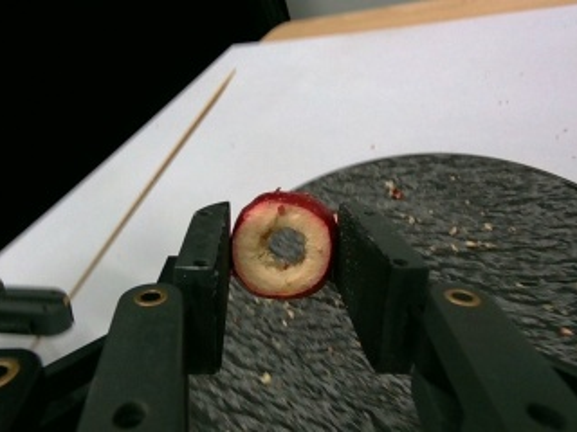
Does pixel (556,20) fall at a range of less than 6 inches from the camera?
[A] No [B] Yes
A
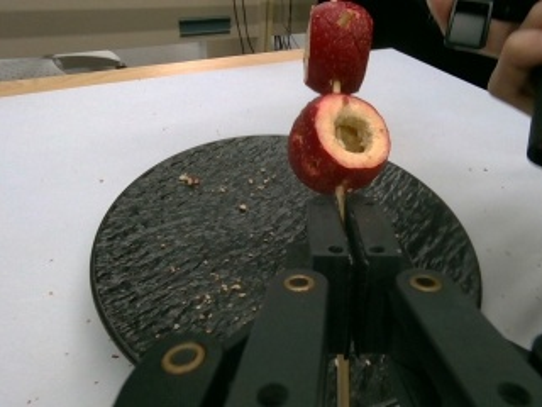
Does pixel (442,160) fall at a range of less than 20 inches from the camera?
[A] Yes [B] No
A
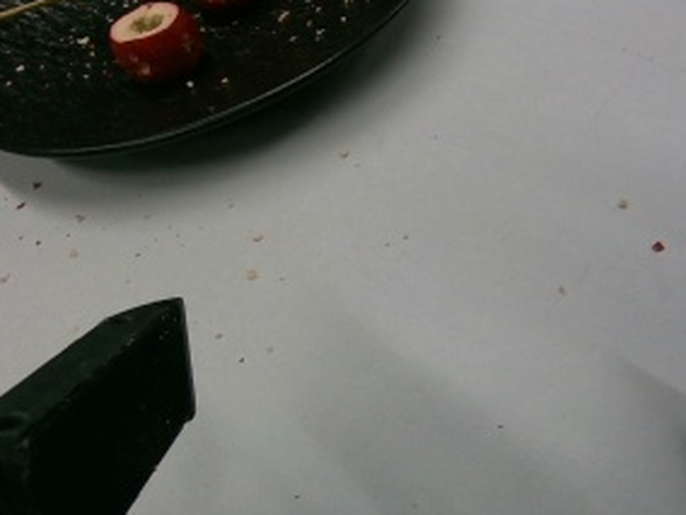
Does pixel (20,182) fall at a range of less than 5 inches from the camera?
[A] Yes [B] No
B
